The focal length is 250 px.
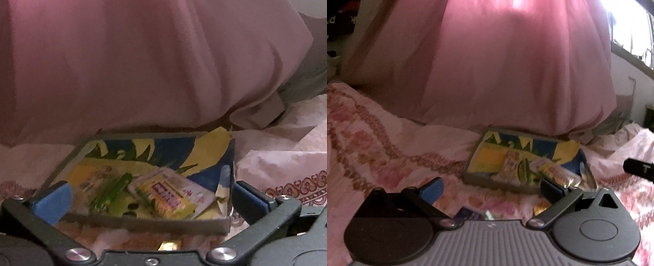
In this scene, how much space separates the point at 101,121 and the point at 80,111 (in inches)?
3.65

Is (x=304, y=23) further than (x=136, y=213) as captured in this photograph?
Yes

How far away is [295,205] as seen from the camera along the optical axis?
0.083 m

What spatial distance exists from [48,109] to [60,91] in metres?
0.082

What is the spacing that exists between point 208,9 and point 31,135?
0.630 meters

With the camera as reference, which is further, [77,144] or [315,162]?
[77,144]

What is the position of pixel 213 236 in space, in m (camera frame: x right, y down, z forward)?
(0.073, 0.148, 0.329)

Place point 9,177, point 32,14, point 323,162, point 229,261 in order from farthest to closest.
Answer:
point 32,14, point 9,177, point 323,162, point 229,261

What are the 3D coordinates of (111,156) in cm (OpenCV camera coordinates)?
(-12.3, 5.6, 57.9)

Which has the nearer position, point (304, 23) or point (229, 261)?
point (229, 261)

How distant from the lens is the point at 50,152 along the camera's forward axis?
0.589 metres

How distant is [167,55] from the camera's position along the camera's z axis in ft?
2.001

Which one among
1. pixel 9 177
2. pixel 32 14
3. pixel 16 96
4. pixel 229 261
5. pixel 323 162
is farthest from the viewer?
pixel 16 96

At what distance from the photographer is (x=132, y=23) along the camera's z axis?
0.629 m

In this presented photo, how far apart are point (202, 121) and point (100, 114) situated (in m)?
0.299

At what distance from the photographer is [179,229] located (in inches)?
13.48

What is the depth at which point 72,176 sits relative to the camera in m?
0.515

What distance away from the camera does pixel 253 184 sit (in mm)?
385

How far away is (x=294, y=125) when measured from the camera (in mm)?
520

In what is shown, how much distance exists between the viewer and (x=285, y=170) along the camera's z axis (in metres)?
0.371

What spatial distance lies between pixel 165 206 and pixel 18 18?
678 millimetres

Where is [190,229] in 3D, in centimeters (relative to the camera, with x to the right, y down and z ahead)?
(4.0, 13.8, 33.7)

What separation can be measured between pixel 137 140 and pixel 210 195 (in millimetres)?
254
